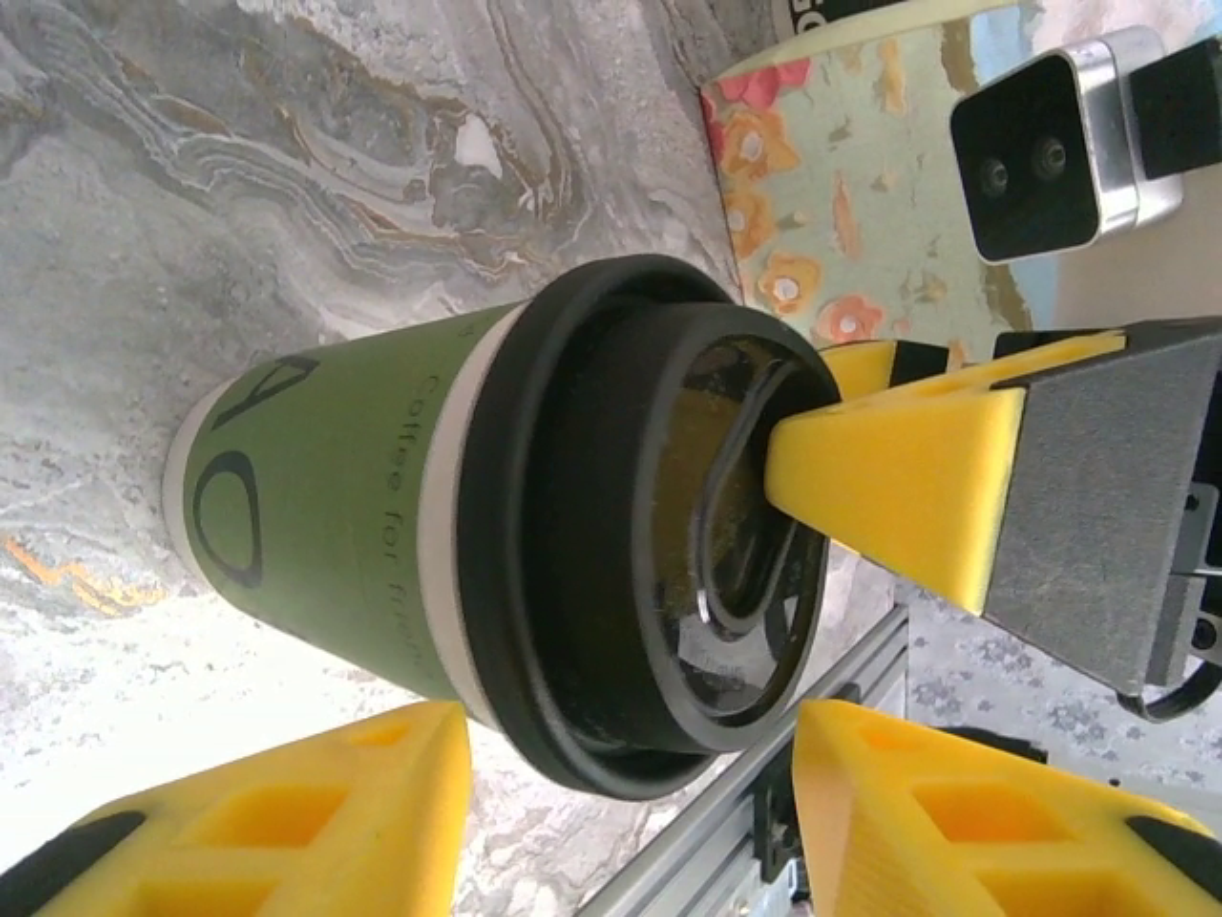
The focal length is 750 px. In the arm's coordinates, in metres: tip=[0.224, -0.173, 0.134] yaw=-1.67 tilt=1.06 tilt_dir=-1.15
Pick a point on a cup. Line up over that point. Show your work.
Cup: pixel (365, 518)
Going straight down, the gripper lands at: (625, 740)
Gap right in the image ≈ -0.014 m
Gap up in the image ≈ 0.028 m
Image right, in the arm's axes = (cos(yaw), sin(yaw)) = (cos(-1.67), sin(-1.67)) = (-0.099, -0.995)
Image up, in the arm's axes = (-sin(yaw), cos(yaw)) = (0.995, -0.099)
Move = gap right * image right + gap up * image up = -0.014 * (-0.099, -0.995) + 0.028 * (0.995, -0.099) = (0.029, 0.011) m
Goal = tip + move = (0.224, -0.173) + (0.029, 0.011) = (0.253, -0.162) m
Distance to move = sqrt(0.029^2 + 0.011^2) = 0.031 m
Lined up before moving (within 0.02 m)? 0.031 >= 0.02, so no
